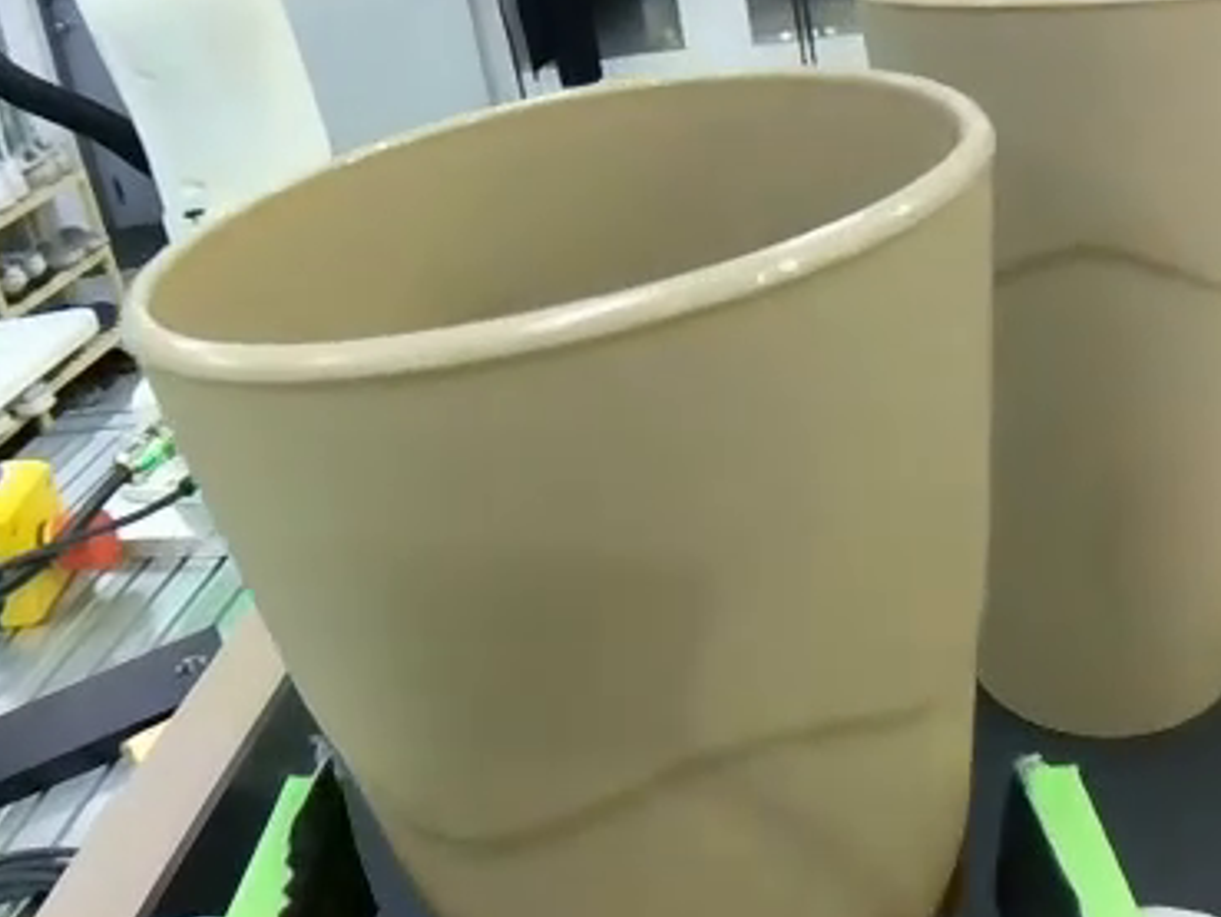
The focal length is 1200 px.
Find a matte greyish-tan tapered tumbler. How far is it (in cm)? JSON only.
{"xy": [574, 405], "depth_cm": 8.2}
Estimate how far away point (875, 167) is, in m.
0.132
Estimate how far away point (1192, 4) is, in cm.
16.1
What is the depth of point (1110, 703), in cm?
24.1
